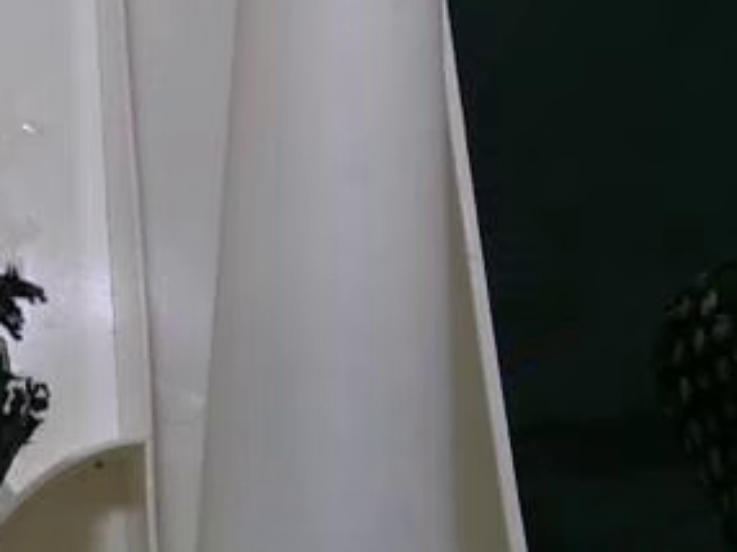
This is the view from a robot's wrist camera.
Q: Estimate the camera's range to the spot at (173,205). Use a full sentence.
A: Measured from the camera, the spot at (173,205) is 15.8 centimetres away.
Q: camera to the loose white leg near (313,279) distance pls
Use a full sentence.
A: The camera sees the loose white leg near (313,279) at a depth of 8.5 centimetres.
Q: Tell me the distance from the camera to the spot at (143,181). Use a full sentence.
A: Looking through the camera, the spot at (143,181) is about 15.8 centimetres away.
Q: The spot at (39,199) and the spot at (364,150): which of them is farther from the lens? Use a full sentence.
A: Comparing the spot at (364,150) and the spot at (39,199), the more distant object is the spot at (39,199).
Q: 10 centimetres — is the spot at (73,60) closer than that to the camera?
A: no
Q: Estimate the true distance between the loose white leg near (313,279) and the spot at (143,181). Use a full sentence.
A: The distance separating the loose white leg near (313,279) and the spot at (143,181) is roughly 8.1 centimetres.
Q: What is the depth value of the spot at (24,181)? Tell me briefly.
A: The scene depth at the spot at (24,181) is 15.8 centimetres.
